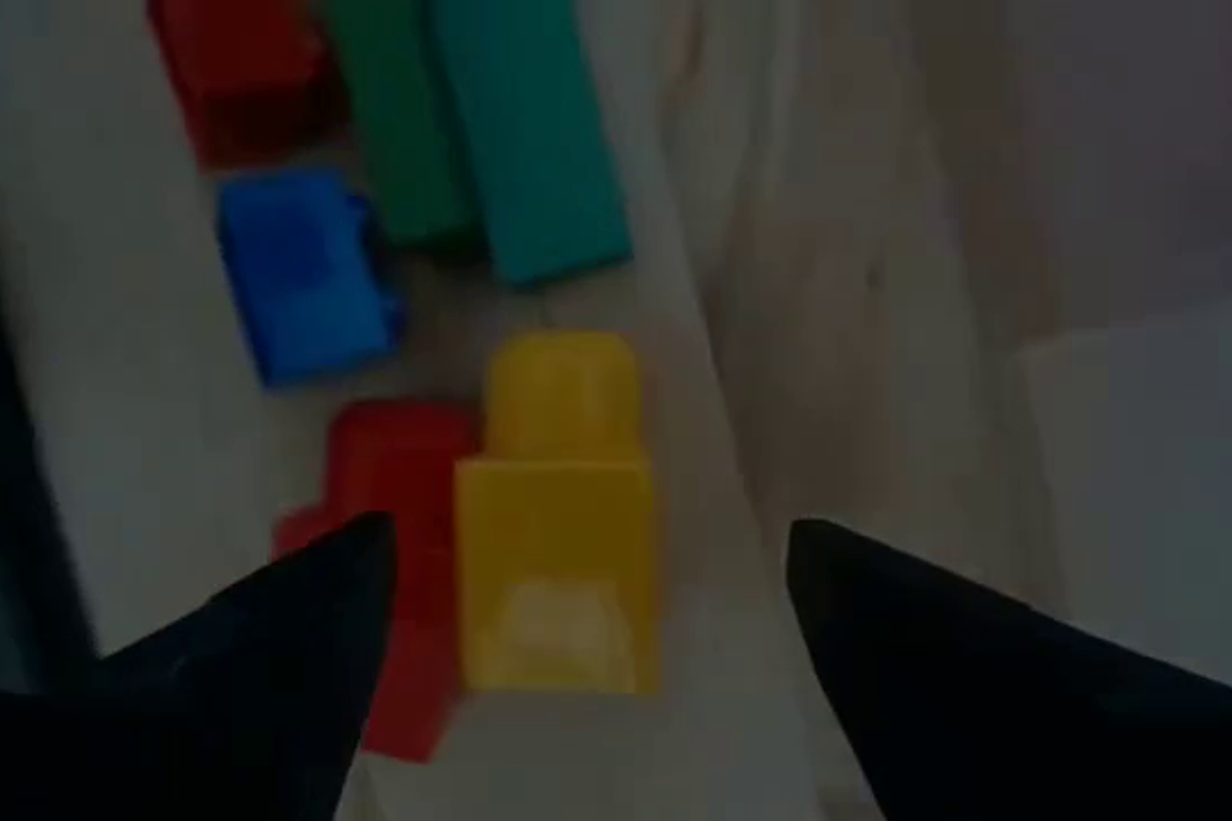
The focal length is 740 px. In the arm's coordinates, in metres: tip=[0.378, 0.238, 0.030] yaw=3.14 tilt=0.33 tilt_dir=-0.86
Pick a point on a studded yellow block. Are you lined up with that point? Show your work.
Studded yellow block: pixel (557, 511)
Where the gripper would land: (607, 538)
Gap right in the image ≈ -0.008 m
Gap up in the image ≈ 0.004 m
Image right, in the arm's axes = (cos(yaw), sin(yaw)) = (cos(3.14), sin(3.14)) = (-1.000, 0.002)
Image up, in the arm's axes = (-sin(yaw), cos(yaw)) = (-0.002, -1.000)
Move = gap right × image right + gap up × image up = -0.008 × (-1.000, 0.002) + 0.004 × (-0.002, -1.000) = (0.008, -0.004) m
New position = tip + move = (0.378, 0.238) + (0.008, -0.004) = (0.386, 0.234) m
Distance to move = √(0.008² + (-0.004)²) = 0.009 m
Lined up (within 0.02 m)? 0.009 < 0.02, so yes
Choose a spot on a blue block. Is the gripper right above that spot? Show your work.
Blue block: pixel (320, 311)
Where the gripper would land: (607, 538)
Gap right in the image ≈ -0.047 m
Gap up in the image ≈ 0.034 m
Image right, in the arm's axes = (cos(yaw), sin(yaw)) = (cos(3.14), sin(3.14)) = (-1.000, 0.002)
Image up, in the arm's axes = (-sin(yaw), cos(yaw)) = (-0.002, -1.000)
Move = gap right × image right + gap up × image up = -0.047 × (-1.000, 0.002) + 0.034 × (-0.002, -1.000) = (0.047, -0.034) m
New position = tip + move = (0.378, 0.238) + (0.047, -0.034) = (0.425, 0.204) m
Distance to move = √(0.047² + (-0.034)²) = 0.058 m
Lined up (within 0.02 m)? 0.058 ≥ 0.02, so no
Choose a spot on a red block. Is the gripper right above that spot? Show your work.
Red block: pixel (254, 71)
Where the gripper would land: (607, 538)
Gap right in the image ≈ -0.058 m
Gap up in the image ≈ 0.072 m
Image right, in the arm's axes = (cos(yaw), sin(yaw)) = (cos(3.14), sin(3.14)) = (-1.000, 0.002)
Image up, in the arm's axes = (-sin(yaw), cos(yaw)) = (-0.002, -1.000)
Move = gap right × image right + gap up × image up = -0.058 × (-1.000, 0.002) + 0.072 × (-0.002, -1.000) = (0.058, -0.072) m
New position = tip + move = (0.378, 0.238) + (0.058, -0.072) = (0.436, 0.166) m
Distance to move = √(0.058² + (-0.072)²) = 0.092 m
Lined up (within 0.02 m)? 0.092 ≥ 0.02, so no
